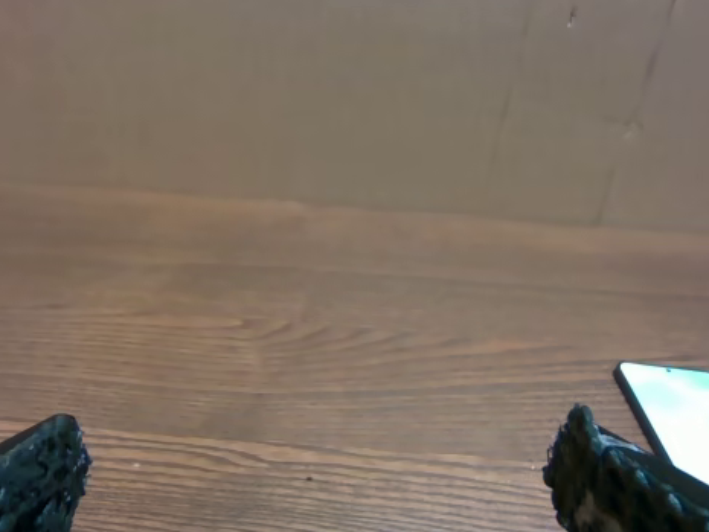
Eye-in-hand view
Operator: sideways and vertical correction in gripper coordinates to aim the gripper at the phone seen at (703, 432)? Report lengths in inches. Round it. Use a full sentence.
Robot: In the gripper's frame, pointing the fingers straight at the phone seen at (703, 432) calls for a shift of 10 in right and 6 in down.
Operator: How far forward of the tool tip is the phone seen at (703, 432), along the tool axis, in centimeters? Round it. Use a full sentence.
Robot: To be level with the phone seen at (703, 432), the gripper must still advance 17 cm.
